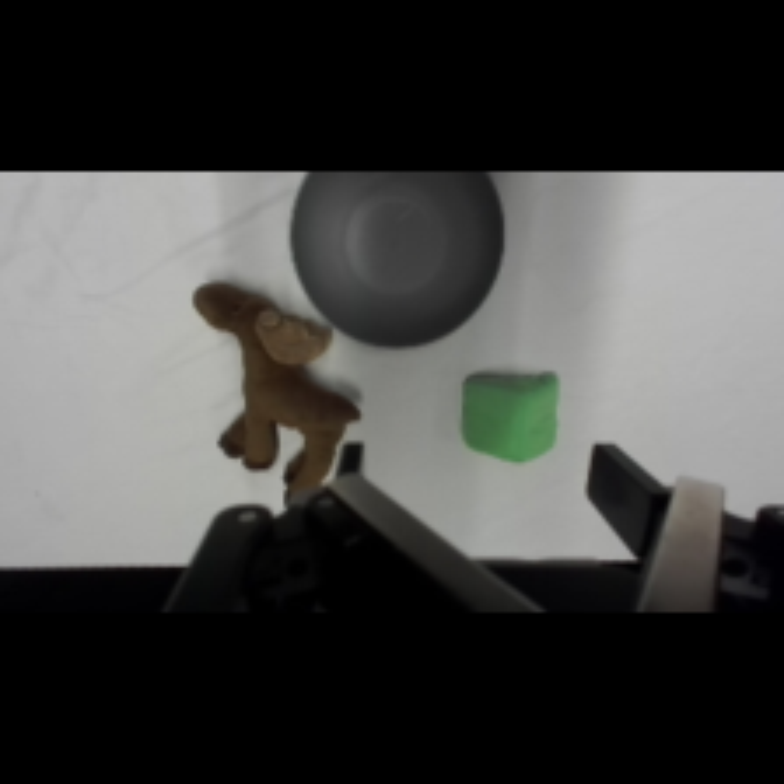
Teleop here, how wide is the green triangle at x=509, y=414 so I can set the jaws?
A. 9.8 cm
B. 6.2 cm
A
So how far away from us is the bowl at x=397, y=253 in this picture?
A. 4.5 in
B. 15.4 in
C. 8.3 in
B
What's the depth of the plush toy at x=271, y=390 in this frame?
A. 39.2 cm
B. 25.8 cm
A
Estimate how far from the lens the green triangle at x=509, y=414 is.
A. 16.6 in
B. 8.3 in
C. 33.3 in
A
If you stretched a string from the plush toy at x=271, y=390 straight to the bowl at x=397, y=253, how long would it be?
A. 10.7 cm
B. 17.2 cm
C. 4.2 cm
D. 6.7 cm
B
